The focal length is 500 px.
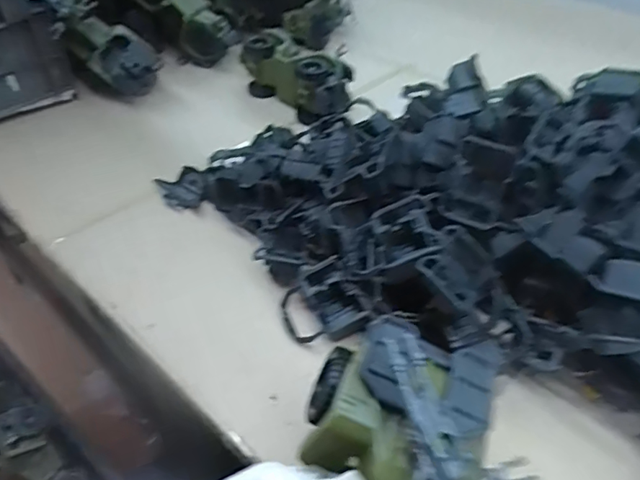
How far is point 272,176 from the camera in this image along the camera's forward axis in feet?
1.701

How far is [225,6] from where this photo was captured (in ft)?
2.808

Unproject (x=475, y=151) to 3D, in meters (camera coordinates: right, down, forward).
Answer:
(0.129, -0.073, 0.418)

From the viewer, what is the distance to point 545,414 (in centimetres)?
38.9

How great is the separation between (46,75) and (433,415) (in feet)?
2.400

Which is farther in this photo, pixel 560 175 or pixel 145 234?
pixel 145 234

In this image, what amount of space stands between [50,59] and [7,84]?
2.57 inches

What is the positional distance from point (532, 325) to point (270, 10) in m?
0.792

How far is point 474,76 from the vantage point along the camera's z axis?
0.429 meters

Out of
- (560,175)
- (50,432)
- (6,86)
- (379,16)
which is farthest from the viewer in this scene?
(379,16)

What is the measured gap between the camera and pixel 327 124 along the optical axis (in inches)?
23.56

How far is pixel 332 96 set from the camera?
0.708 metres

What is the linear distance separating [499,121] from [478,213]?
88 mm

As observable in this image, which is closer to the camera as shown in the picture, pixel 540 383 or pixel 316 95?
pixel 540 383

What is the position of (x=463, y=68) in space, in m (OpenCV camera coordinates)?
(0.123, -0.147, 0.432)

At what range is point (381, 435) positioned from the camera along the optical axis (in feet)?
0.762

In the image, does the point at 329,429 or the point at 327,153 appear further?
the point at 327,153

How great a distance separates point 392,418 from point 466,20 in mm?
1360

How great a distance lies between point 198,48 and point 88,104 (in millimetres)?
200

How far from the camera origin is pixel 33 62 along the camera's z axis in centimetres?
68.0

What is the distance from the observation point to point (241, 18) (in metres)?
0.912

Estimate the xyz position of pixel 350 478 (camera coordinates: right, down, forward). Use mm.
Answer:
(13, 103, 217)

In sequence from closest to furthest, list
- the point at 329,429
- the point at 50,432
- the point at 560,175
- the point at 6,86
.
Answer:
1. the point at 329,429
2. the point at 560,175
3. the point at 6,86
4. the point at 50,432
